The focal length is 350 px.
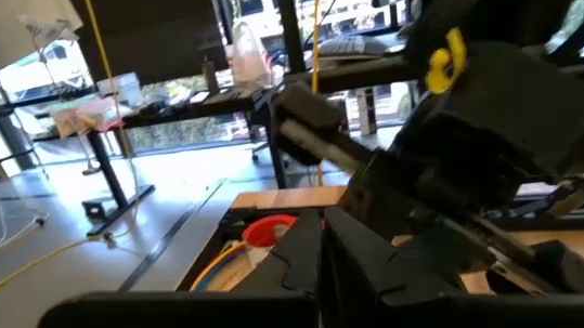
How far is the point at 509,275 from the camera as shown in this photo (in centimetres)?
17.7

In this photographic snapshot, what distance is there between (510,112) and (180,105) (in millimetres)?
2028

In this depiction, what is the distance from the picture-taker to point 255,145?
3556mm

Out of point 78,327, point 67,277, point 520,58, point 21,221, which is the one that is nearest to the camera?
point 78,327

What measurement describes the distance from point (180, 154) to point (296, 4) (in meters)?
3.24

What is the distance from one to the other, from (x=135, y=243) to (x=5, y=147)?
2.77 m

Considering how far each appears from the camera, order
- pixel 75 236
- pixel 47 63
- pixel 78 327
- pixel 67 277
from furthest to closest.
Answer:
pixel 47 63 → pixel 75 236 → pixel 67 277 → pixel 78 327

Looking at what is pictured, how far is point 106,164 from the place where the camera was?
2673 mm

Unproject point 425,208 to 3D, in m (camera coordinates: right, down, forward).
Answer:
(0.066, 0.022, 0.175)

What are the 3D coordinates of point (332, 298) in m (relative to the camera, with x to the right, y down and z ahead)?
(0.010, 0.034, 0.089)

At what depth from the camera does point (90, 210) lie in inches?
113.59

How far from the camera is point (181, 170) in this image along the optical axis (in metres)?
3.50

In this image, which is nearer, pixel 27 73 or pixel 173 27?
pixel 173 27

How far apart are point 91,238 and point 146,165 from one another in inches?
52.38

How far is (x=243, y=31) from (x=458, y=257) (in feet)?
6.69

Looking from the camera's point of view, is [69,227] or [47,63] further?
[47,63]

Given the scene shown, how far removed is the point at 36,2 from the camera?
3.35 m

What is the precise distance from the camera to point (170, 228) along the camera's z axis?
2.48 m

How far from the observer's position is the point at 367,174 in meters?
0.18

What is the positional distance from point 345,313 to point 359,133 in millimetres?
3378

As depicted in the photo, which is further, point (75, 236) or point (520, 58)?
point (75, 236)

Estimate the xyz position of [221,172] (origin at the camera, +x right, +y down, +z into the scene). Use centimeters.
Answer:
(-66.2, 8.2, 327.2)

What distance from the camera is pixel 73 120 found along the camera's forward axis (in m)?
2.07
